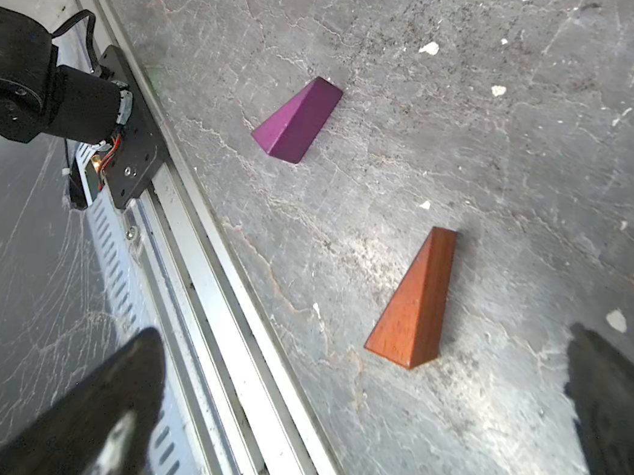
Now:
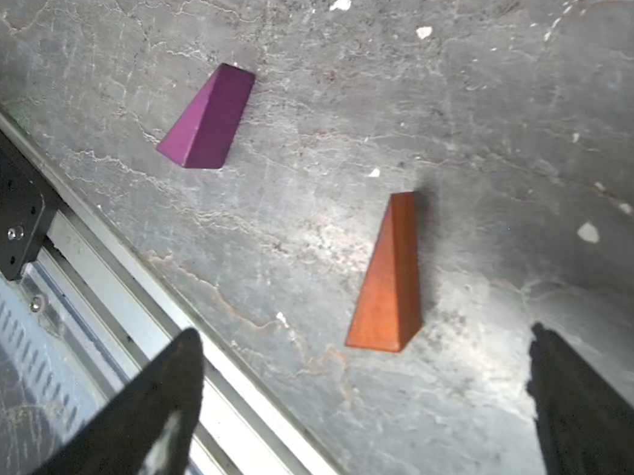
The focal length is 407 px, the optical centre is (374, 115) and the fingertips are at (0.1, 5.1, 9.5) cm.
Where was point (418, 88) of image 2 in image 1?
[482, 139]
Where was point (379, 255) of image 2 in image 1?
[411, 277]
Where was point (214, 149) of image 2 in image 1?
[295, 146]
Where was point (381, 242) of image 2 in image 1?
[415, 267]
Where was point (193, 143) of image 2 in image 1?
[280, 136]
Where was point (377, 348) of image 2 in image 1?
[391, 359]
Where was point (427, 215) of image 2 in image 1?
[464, 257]
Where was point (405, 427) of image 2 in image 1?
[401, 445]
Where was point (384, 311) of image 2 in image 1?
[404, 328]
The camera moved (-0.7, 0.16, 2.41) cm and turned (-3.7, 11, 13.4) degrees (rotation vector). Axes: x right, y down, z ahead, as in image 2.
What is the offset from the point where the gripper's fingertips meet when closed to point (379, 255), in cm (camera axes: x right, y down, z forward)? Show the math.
Match in image 1: (411, 277)
Lens distortion: small, but non-square pixels can throw off triangulation
Estimated depth ≈ 17.1 cm
Right of the camera ≈ 0.2 cm
Down from the camera ≈ 5.5 cm
Offset = (right, down, depth) - fingertips = (0.2, 5.5, 17.1) - (0.1, 5.1, 9.5) = (0.1, 0.4, 7.6) cm
Between the fingers? no
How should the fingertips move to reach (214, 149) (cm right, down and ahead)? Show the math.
Match in image 1: (295, 146)
Lens distortion: small
With the camera's turn undone = (295, 146) rotated by (3.7, -11, -13.4) degrees = (218, 149)
Parallax in x = 218 - 214 = 4 px, too small to triangulate
Estimated depth ≈ 23.6 cm
Right of the camera = (x - centre x) * depth / focal length = (214 - 374) * 23.6 / 407 = -9.3 cm
Down from the camera = (y - centre y) * depth / focal length = (149 - 115) * 23.6 / 407 = 2.0 cm
Offset = (right, down, depth) - fingertips = (-9.3, 2.0, 23.6) - (0.1, 5.1, 9.5) = (-9.4, -3.1, 14.1) cm
Between the fingers? no
